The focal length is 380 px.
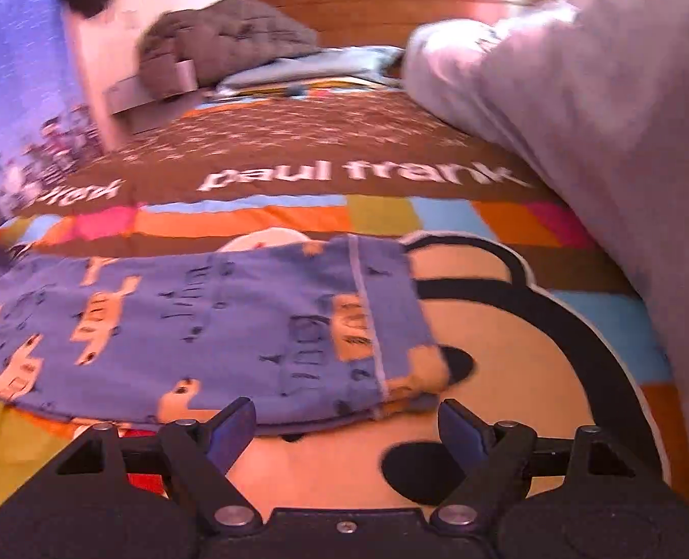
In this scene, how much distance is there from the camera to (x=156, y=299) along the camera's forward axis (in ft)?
0.815

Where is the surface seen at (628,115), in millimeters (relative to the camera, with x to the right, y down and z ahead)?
(138, -85, 135)

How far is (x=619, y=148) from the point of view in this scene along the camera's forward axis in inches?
6.04

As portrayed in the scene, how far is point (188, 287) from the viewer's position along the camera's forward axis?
10.25 inches

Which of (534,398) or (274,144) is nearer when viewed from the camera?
(534,398)

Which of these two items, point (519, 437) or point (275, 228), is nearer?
point (519, 437)

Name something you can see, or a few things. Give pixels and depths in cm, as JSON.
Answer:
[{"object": "pants", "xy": [179, 330], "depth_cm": 22.3}, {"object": "dark quilt", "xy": [225, 40], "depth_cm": 120.0}, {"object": "bedspread", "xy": [291, 217], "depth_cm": 35.4}, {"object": "wooden headboard", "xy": [393, 0], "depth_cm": 134.7}, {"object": "pale grey blanket", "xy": [622, 142], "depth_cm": 14.8}]

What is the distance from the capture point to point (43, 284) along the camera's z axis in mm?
276

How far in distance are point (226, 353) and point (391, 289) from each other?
107 millimetres

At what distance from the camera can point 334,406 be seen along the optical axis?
0.562ft

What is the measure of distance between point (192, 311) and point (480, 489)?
0.215 metres

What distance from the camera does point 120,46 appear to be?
1.246 metres

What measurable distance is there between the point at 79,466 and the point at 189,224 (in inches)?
13.55

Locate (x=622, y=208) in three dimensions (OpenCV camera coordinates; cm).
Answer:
(16.8, -4.8, 18.4)

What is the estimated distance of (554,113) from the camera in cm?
26.0

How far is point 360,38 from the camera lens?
144.7 centimetres

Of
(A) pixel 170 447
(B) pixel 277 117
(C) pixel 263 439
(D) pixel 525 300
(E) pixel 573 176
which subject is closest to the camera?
(A) pixel 170 447

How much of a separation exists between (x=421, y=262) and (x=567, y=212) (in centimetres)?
17.6
